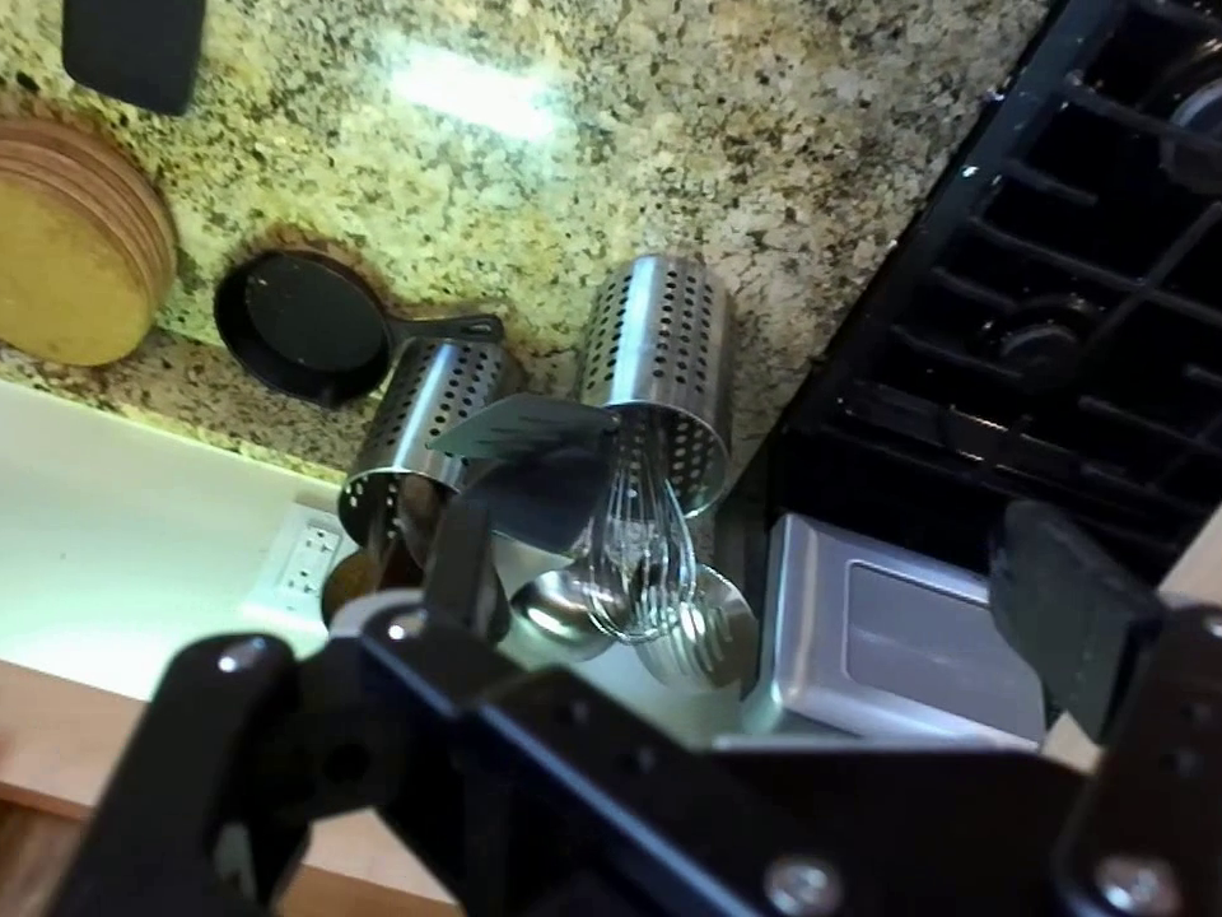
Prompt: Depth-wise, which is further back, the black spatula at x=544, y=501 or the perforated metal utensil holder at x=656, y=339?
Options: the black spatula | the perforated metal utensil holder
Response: the perforated metal utensil holder

